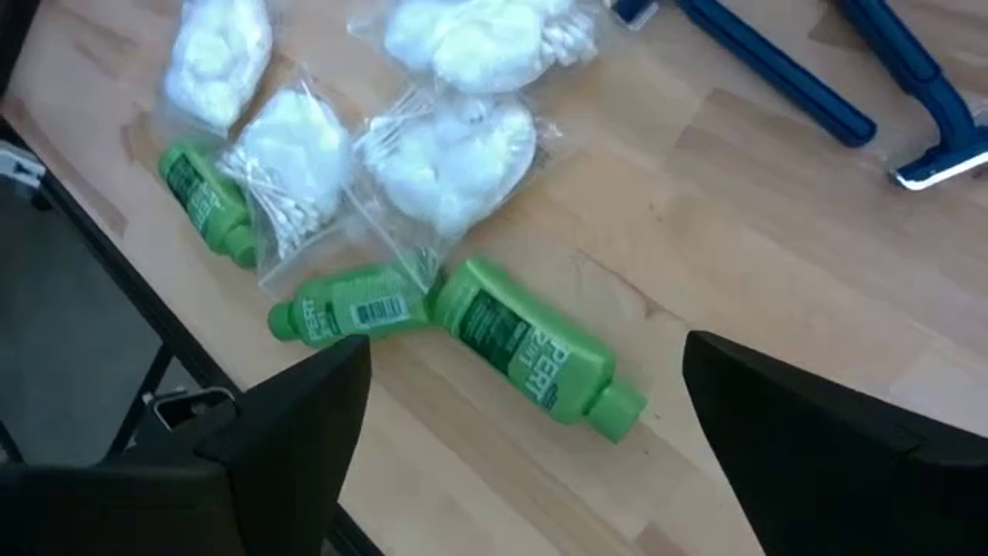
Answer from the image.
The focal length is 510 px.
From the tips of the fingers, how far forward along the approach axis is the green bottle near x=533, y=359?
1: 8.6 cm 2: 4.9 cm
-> 1: 8.6 cm
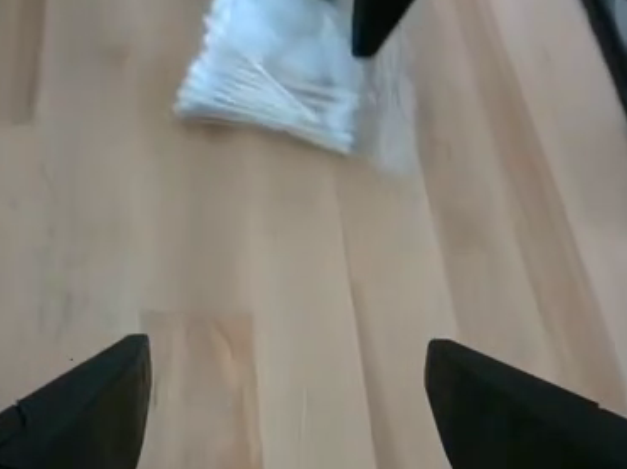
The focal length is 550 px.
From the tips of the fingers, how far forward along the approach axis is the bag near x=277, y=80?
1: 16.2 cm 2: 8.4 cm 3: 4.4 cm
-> 1: 16.2 cm
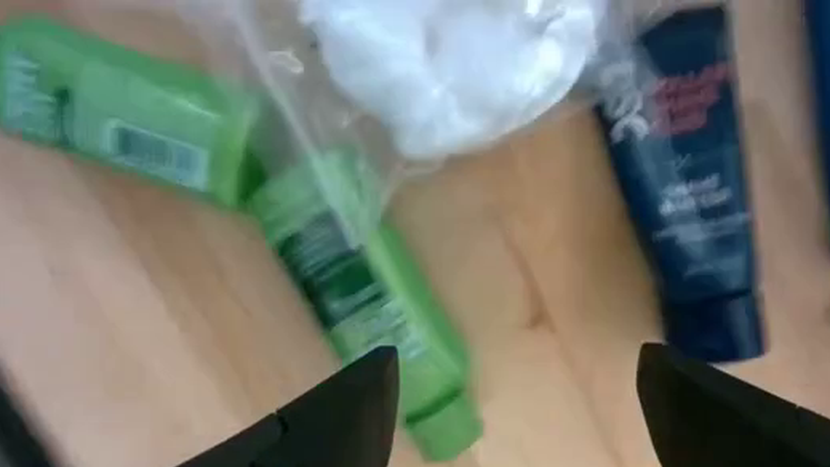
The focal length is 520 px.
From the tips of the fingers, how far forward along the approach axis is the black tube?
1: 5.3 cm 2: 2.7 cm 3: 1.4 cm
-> 1: 5.3 cm
